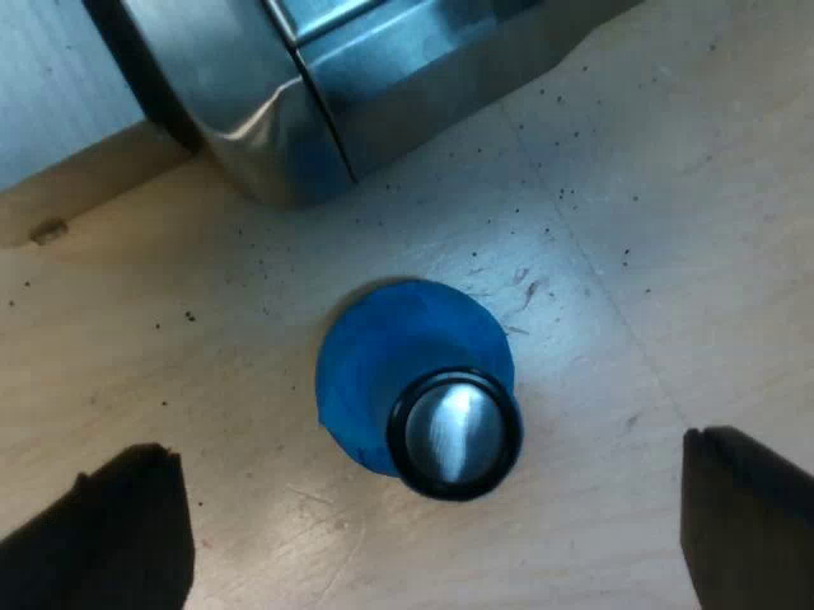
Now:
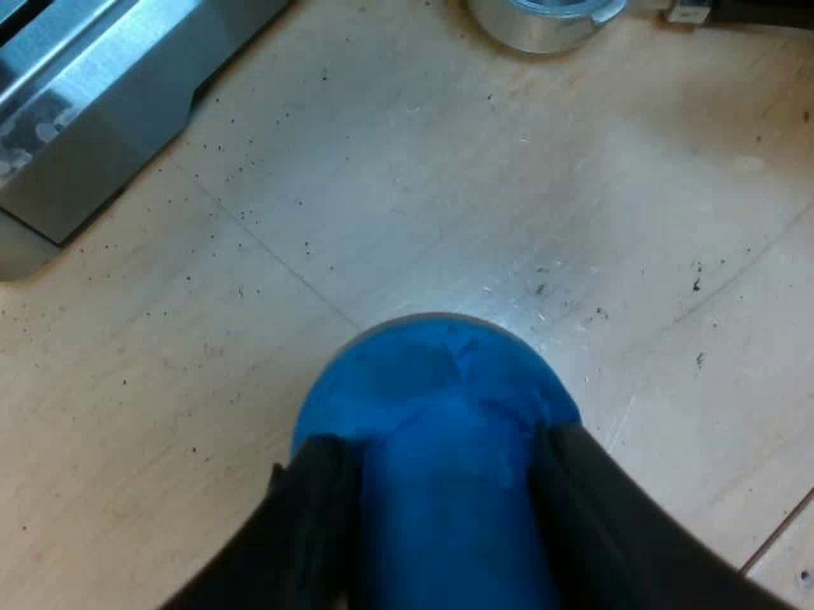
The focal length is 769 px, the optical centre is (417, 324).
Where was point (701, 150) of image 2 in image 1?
out of view
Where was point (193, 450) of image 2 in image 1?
hidden
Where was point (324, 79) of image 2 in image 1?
[710, 45]
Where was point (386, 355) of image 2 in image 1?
moved
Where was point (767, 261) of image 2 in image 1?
out of view
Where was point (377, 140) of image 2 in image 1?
[750, 145]
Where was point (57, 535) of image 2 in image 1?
[242, 518]
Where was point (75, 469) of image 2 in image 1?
[282, 447]
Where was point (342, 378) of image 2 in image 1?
moved
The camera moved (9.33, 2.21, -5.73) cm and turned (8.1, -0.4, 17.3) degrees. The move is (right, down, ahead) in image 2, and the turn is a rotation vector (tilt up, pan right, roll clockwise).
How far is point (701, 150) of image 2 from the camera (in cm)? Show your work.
Same point in image 1: out of view, so can't triangulate
Depth by eye ≈ 28.8 cm
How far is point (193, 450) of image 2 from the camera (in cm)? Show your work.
Same point in image 1: hidden, so can't triangulate
Depth by eye ≈ 25.9 cm
